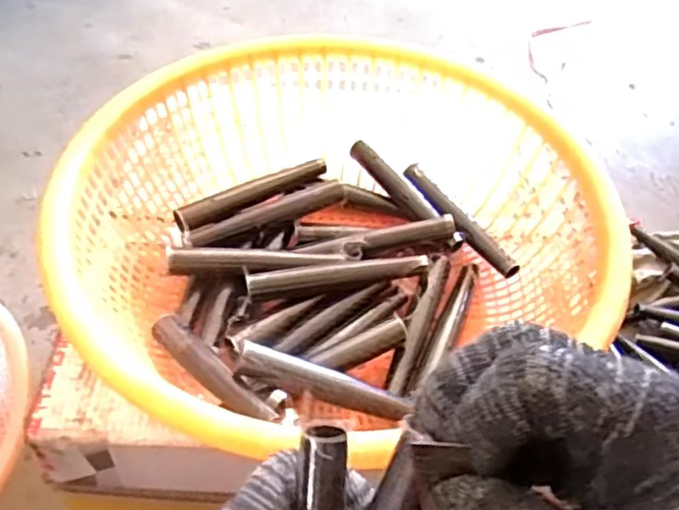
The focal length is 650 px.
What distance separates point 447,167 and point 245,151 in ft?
0.642

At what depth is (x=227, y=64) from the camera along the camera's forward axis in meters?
0.581

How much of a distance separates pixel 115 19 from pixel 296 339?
42.86 inches

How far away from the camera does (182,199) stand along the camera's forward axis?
0.594 metres

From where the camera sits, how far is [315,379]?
17.25 inches

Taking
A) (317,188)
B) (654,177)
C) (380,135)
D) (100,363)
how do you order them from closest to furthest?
(100,363) < (317,188) < (380,135) < (654,177)

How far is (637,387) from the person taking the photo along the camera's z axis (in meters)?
0.183

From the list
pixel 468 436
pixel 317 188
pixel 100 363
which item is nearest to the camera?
pixel 468 436

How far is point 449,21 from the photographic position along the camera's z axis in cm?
142.6

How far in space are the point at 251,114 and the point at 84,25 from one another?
892 millimetres

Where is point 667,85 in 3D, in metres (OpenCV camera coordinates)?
(0.651, -0.337, 1.295)

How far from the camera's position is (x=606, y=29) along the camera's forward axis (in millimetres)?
1432

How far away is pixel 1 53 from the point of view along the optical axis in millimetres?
1248

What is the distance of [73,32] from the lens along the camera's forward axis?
1.303 meters

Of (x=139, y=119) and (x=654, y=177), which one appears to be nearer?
(x=139, y=119)

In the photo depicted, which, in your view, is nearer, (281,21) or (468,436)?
(468,436)

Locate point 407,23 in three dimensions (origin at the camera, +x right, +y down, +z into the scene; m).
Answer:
(0.147, -0.499, 1.407)

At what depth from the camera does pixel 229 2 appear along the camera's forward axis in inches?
55.51

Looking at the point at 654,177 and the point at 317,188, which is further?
the point at 654,177

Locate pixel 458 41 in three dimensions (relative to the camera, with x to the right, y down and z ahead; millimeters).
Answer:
(252, -451, 1382)

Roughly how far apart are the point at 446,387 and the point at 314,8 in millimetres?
1305

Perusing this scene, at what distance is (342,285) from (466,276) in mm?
114

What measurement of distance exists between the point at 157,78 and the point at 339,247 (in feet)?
0.679
